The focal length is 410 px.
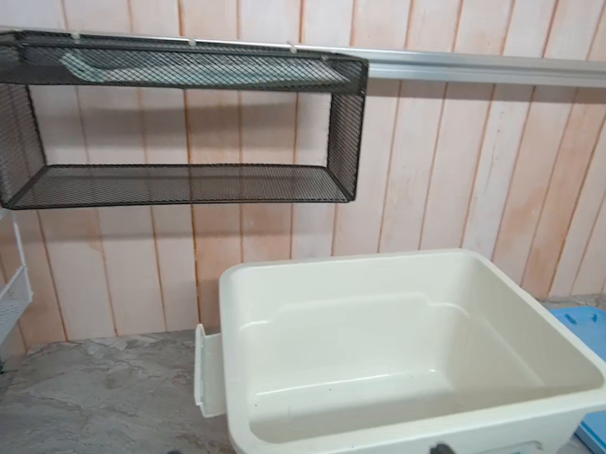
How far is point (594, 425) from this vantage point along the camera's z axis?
0.499 meters

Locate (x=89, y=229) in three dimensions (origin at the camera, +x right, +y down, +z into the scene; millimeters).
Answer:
(-282, 3, 540)

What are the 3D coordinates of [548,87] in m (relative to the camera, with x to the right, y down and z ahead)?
(0.360, -0.191, 0.598)

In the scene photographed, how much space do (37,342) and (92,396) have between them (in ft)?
0.478

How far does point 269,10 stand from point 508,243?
1.691 ft

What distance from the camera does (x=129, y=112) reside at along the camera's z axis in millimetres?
498

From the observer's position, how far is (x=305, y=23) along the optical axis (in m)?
0.499

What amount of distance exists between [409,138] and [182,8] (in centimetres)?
33.2

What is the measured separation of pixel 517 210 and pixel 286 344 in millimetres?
442

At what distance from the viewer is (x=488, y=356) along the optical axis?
475 mm

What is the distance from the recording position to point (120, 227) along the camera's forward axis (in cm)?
54.7

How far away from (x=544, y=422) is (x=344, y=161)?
0.285 metres

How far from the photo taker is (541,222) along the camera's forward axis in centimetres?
68.9

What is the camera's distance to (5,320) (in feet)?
1.322

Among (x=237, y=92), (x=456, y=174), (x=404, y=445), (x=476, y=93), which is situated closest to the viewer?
(x=404, y=445)

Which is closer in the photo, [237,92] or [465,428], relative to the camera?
[465,428]

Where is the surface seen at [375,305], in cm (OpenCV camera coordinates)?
(9.1, 9.3, 51.1)

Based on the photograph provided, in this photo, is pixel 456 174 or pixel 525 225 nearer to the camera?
pixel 456 174

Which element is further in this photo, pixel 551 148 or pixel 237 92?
pixel 551 148

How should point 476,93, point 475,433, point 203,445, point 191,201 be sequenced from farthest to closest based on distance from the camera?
point 476,93 → point 203,445 → point 191,201 → point 475,433

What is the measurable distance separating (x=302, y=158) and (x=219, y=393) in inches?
12.67

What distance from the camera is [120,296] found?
583 mm

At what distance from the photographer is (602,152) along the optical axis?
2.161 feet
